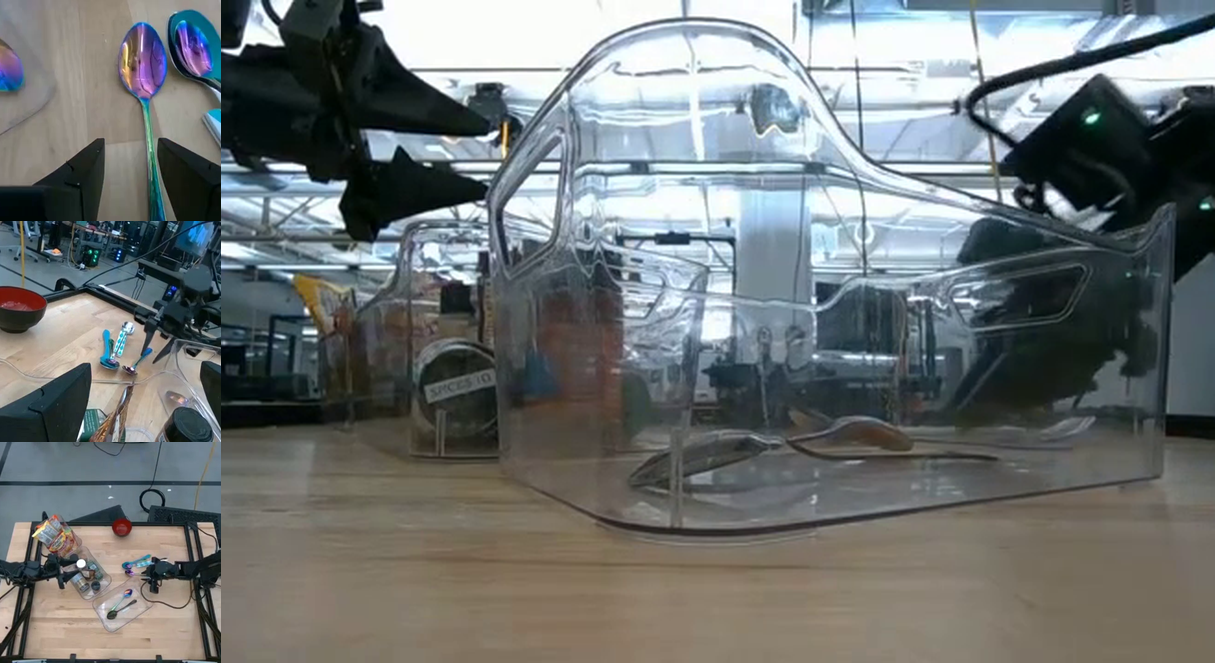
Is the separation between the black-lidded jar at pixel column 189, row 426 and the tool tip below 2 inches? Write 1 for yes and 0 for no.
0
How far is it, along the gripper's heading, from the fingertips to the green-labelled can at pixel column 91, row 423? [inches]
3.4 inches
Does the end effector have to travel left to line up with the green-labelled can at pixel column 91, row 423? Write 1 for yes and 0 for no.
1
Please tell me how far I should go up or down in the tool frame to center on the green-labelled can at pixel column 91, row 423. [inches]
Down by 4.9 inches
